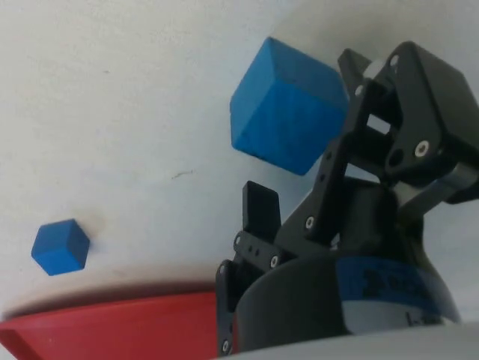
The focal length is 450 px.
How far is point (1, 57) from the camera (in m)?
0.260
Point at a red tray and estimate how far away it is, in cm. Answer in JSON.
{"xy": [174, 326], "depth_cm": 46.3}
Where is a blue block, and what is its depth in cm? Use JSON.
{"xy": [288, 105], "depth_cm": 23.3}
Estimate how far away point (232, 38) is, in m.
0.257
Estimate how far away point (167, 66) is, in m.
0.267
